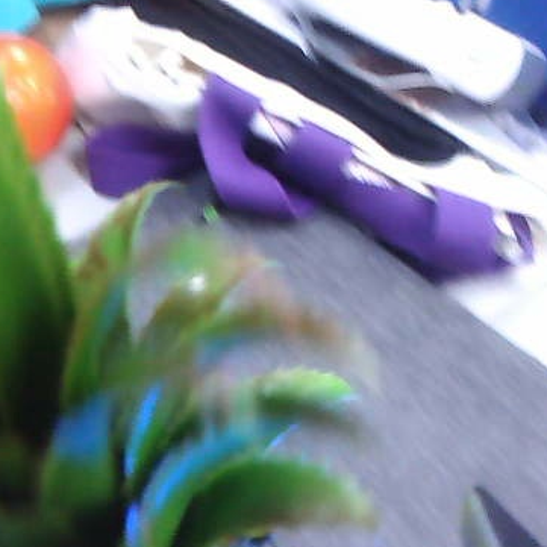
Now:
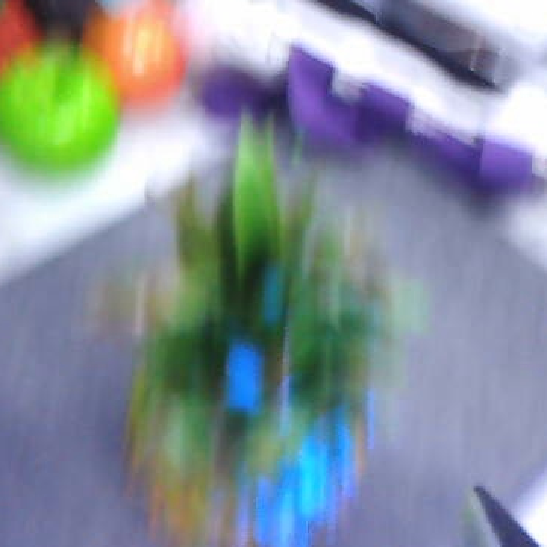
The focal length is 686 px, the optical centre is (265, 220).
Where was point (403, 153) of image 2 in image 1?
[340, 209]
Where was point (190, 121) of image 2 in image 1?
[76, 179]
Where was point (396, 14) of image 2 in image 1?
[324, 54]
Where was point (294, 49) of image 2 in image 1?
[207, 80]
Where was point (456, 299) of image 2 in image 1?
[417, 389]
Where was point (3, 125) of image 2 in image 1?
out of view
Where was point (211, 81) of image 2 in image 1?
[104, 122]
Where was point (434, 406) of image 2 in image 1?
[402, 543]
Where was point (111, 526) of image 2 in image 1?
out of view
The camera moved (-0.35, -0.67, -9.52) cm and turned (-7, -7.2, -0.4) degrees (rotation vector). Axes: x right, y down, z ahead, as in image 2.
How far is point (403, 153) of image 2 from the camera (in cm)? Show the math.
Same point in image 1: (340, 209)
Lens distortion: small
Without the rotation = (340, 209) rotated by (7, 7.2, 0.4) degrees = (431, 124)
Shift in y = 124 - 153 = -29 px
Pixels from centre = 124 - 220 = -96 px
Depth = (focal length · move down - pixels from centre · move ahead) / shift = (686 · (-0.67) - (-96) · (-9.52)) / (-29) = (-459.62 - 913.92) / (-29) = -1373.54 / (-29) = 47.4 cm
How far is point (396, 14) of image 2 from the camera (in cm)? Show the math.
Same point in image 1: (324, 54)
Lens distortion: small
Without the rotation = (324, 54) rotated by (7, 7.2, 0.4) degrees = (418, -42)
Shift in y = -42 - 14 = -56 px
Pixels from centre = -42 - 220 = -262 px
Depth = (focal length · move down - pixels from centre · move ahead) / shift = (686 · (-0.67) - (-262) · (-9.52)) / (-56) = (-459.62 - 2494.24) / (-56) = -2953.86 / (-56) = 52.7 cm
